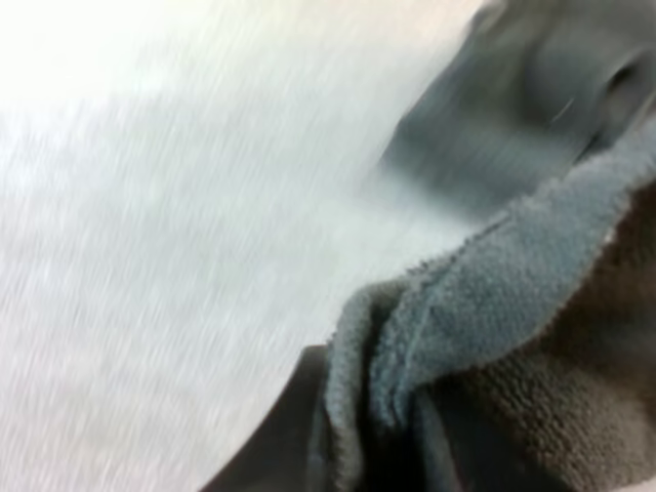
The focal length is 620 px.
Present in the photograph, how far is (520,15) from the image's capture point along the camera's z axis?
1.314ft

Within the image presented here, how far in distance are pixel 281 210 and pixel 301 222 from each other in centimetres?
2.1

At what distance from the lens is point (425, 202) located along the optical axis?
0.420 meters

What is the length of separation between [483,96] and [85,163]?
337 millimetres

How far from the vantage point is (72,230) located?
1.676 feet

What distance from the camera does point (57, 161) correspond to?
55.0 centimetres

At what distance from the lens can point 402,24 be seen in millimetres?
493

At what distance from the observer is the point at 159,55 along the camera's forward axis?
56.6cm

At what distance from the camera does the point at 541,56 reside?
1.281 ft

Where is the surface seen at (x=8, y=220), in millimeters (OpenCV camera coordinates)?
(-280, -30, 539)

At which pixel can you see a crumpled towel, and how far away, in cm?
[533,114], 40.6 cm

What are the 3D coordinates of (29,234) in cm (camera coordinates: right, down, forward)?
(-25.5, -1.8, 52.4)

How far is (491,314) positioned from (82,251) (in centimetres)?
45.6

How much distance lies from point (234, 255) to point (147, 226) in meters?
0.085

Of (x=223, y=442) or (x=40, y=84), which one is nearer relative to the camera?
(x=223, y=442)

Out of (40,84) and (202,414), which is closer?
(202,414)

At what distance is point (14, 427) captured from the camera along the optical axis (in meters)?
0.449
